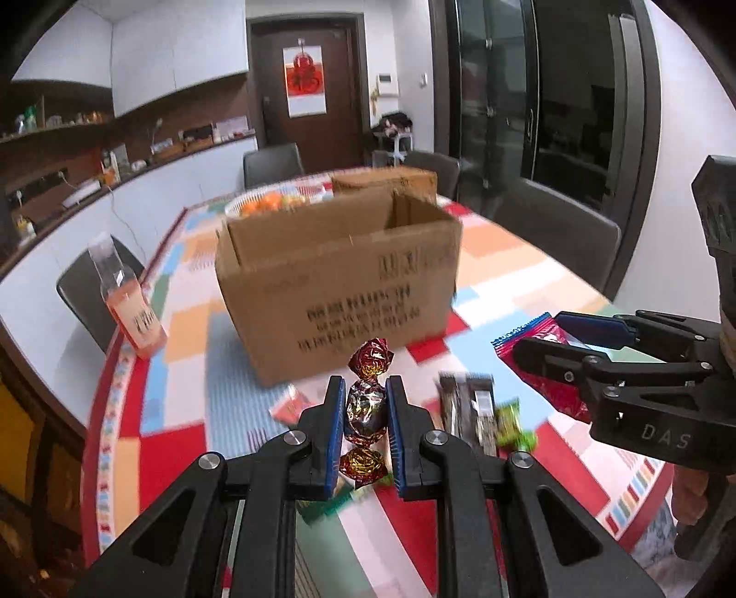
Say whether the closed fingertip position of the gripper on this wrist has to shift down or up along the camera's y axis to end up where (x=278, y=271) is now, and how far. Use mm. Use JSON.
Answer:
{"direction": "up", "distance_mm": 68}

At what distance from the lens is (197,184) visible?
158.1cm

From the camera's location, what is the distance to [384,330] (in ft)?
0.99

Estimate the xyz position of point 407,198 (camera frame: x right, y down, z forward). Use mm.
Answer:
(55, -149, 344)

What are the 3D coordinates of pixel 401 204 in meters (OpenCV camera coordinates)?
(0.049, -0.145, 0.360)

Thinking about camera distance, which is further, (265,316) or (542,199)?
(542,199)

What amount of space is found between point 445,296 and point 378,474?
0.765ft

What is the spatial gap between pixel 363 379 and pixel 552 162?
3635 mm

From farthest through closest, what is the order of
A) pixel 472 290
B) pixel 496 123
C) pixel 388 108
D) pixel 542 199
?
pixel 388 108, pixel 496 123, pixel 542 199, pixel 472 290

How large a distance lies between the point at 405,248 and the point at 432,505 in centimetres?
22.8

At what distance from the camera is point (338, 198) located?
1.123 feet

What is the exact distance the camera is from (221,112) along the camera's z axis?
1.54m

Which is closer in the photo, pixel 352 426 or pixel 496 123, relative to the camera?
pixel 352 426

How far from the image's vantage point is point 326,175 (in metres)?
1.13

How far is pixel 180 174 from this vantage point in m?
1.48

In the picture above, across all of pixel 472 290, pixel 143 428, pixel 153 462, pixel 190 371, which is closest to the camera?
pixel 153 462

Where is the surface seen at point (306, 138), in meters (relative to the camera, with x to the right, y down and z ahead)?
(-0.513, -1.527, 2.104)

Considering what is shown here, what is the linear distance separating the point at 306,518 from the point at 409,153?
3.900 feet

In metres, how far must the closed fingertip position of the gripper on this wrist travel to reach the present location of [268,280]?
0.13

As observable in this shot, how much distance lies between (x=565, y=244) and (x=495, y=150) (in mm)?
1280

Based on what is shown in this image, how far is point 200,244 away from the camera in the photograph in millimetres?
645

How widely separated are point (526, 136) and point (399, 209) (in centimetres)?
141.4

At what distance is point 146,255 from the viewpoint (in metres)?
1.40

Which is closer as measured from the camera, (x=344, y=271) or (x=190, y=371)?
(x=344, y=271)

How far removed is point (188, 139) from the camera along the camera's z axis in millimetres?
1487

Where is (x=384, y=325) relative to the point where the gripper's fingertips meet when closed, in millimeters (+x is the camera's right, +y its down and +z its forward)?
(21, -22, 167)

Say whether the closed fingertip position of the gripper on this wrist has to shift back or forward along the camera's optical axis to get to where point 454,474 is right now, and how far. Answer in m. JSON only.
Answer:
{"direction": "back", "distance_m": 0.070}
